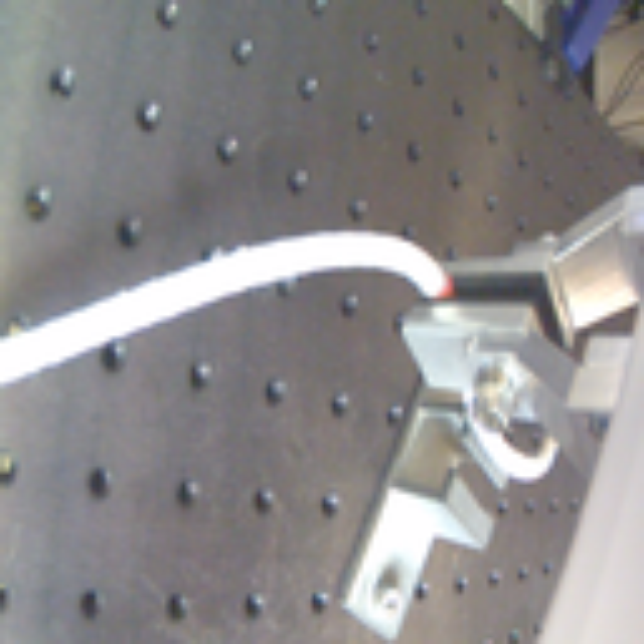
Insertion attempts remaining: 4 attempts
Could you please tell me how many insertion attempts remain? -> There are 4 attempts remaining.
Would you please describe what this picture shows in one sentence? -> A thick white tube or cable with a red tip curves over a dark surface with rows of holes towards some silvery metal brackets.
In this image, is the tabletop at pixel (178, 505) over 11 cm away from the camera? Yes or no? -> Yes.
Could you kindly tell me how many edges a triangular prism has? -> A triangular prism has nine edges.
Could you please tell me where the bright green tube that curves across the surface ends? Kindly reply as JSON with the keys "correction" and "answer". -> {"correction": "The curved tube is white, not bright green.", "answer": "It ends at a small red tip next to the metal parts."}
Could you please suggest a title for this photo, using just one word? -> Workbench
